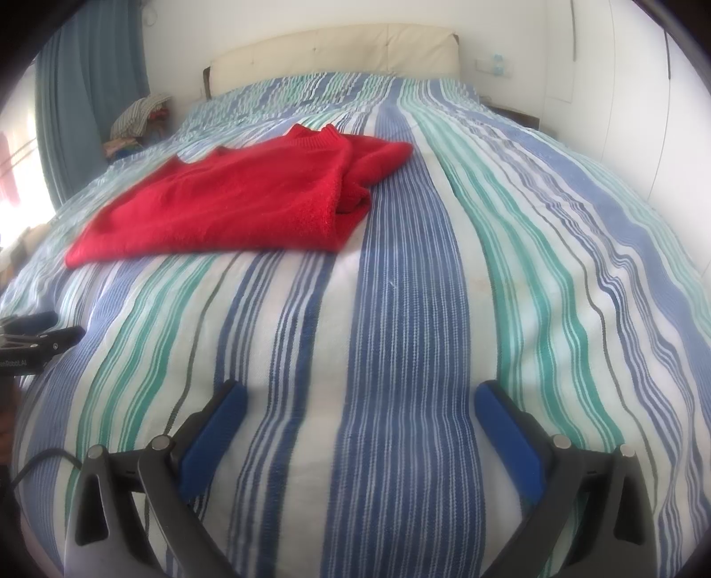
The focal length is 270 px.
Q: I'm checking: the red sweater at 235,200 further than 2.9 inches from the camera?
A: yes
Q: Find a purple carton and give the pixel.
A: I can't answer that: there isn't a purple carton in the photo.
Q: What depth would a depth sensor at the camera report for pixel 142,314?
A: 4.6 inches
